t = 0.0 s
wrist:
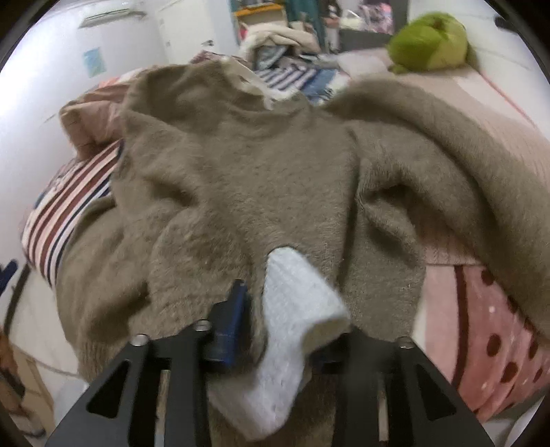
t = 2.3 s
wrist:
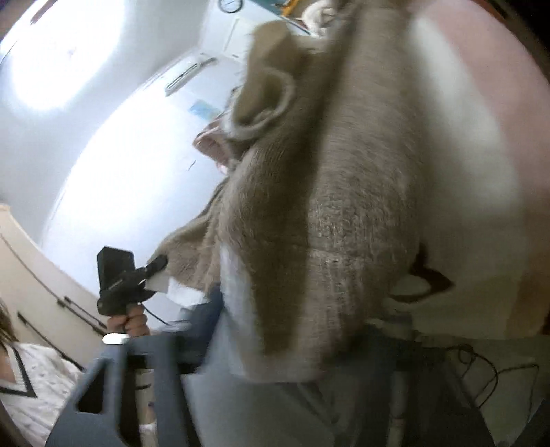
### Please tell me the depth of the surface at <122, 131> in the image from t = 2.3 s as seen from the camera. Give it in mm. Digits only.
2142

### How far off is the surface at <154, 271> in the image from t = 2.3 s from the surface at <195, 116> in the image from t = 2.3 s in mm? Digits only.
3019

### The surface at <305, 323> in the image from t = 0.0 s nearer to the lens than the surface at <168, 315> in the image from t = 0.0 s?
Yep.

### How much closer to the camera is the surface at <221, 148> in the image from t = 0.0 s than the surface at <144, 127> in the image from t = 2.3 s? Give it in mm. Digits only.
2052

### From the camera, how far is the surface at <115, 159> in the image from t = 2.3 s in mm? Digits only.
2114

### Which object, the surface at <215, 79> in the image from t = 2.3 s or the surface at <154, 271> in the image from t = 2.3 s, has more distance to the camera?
surface at <215, 79> in the image from t = 2.3 s

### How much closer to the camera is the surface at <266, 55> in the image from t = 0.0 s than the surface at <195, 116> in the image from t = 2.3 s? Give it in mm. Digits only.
1303

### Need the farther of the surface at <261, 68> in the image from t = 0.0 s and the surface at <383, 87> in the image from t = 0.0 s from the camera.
surface at <261, 68> in the image from t = 0.0 s

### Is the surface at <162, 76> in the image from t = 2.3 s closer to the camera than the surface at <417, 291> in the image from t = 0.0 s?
Nope.

